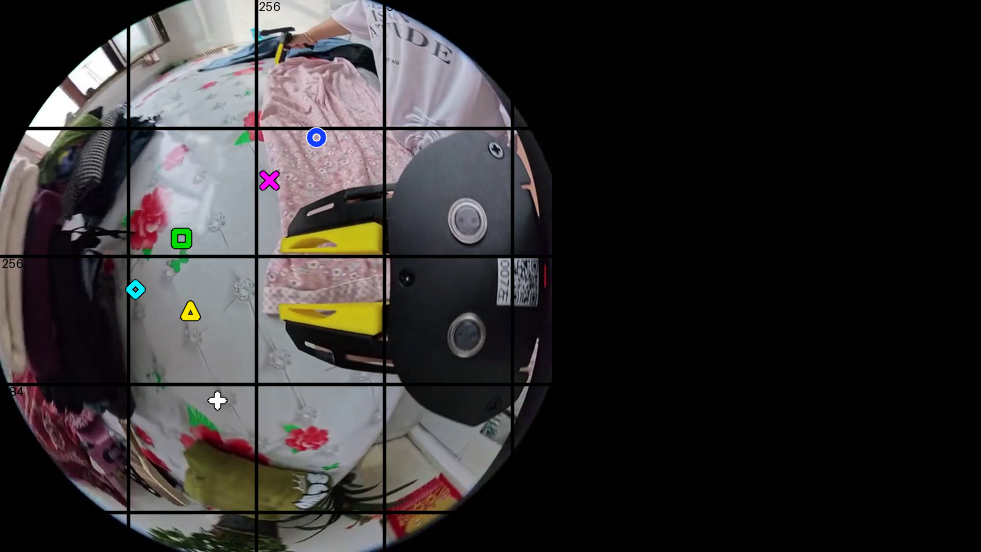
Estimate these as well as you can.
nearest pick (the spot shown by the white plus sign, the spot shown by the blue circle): spot shown by the white plus sign
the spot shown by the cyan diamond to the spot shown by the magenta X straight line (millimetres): 339
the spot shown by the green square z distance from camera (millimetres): 255
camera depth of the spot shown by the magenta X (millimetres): 253
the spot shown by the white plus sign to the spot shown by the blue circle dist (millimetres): 538
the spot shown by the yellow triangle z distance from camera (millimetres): 241
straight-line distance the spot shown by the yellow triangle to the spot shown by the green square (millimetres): 128
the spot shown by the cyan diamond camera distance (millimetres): 253
